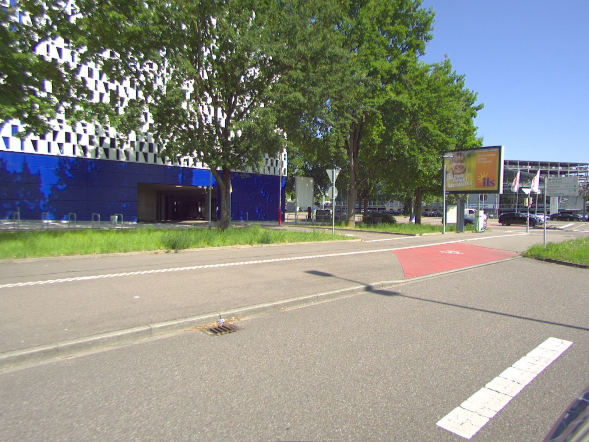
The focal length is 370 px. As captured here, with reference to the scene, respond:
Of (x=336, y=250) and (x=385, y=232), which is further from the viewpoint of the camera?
(x=385, y=232)

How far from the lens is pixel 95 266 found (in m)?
8.47

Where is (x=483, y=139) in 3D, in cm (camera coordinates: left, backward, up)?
(-1686, -3241, 695)

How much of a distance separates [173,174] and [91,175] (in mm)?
6222

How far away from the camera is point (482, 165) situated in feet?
75.0

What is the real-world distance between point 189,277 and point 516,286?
7.02 metres

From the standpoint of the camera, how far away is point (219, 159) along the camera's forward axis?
17.2 m

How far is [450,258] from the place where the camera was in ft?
40.6

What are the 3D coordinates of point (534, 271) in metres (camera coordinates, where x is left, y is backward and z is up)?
(-6.59, -10.03, -1.32)

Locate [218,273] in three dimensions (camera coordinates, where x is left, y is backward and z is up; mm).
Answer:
(1676, -8086, -1107)

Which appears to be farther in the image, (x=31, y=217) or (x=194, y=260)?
(x=31, y=217)

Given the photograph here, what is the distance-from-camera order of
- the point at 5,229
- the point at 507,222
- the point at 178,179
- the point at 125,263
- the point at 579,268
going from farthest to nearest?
the point at 507,222 → the point at 178,179 → the point at 5,229 → the point at 579,268 → the point at 125,263

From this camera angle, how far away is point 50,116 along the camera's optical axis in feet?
36.0

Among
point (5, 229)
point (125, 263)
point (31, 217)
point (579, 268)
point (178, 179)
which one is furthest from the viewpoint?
point (178, 179)

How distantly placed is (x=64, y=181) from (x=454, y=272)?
25.1 meters

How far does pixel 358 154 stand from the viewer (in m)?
28.0

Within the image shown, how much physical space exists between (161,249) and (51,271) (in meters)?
3.40

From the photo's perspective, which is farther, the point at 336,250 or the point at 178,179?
the point at 178,179

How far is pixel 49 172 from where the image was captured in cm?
2409

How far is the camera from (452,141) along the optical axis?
3049 centimetres

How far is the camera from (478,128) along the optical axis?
107 feet

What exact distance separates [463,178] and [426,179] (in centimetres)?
969

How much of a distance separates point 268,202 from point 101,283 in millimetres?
31153
